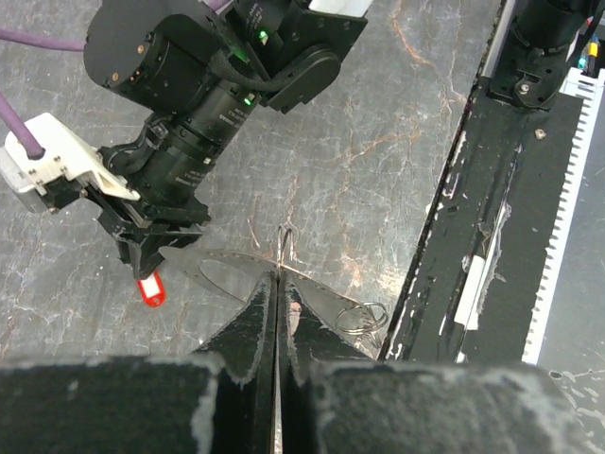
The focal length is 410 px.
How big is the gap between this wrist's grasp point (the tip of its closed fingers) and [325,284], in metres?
0.26

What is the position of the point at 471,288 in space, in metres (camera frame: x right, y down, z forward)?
(0.162, 0.059, 0.401)

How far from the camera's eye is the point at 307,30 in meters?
0.25

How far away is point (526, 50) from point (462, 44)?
68 mm

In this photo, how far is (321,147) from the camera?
0.45 m

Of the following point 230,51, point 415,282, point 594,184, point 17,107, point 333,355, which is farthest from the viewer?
point 17,107

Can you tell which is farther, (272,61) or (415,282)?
(415,282)

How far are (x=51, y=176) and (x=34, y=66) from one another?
14.64 inches

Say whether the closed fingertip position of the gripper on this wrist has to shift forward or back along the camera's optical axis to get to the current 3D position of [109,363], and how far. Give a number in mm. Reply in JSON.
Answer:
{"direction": "back", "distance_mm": 116}

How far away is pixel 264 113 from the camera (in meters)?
0.47

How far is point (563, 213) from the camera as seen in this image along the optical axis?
42.3cm

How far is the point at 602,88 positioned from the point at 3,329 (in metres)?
0.69

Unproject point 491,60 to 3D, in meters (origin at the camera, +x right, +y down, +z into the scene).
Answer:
(0.219, -0.194, 0.484)

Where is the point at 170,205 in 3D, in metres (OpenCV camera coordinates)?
(-0.101, -0.016, 0.307)

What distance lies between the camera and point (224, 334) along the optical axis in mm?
90

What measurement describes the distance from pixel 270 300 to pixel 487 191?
0.38m

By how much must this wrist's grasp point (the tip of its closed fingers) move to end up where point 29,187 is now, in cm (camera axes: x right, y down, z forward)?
(-14.4, -4.1, 7.1)

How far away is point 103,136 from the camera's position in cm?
45.8

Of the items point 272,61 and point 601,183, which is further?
point 601,183

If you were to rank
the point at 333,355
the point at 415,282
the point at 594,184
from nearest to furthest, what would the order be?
the point at 333,355
the point at 415,282
the point at 594,184

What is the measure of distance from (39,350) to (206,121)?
293 millimetres

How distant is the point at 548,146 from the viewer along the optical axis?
44.5cm

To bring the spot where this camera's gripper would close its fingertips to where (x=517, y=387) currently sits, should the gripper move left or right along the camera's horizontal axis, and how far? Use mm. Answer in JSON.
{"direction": "right", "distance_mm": 26}

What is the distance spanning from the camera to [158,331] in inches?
15.42

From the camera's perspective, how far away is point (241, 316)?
0.330 ft

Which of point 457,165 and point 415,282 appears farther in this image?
point 457,165

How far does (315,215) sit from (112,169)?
0.684 feet
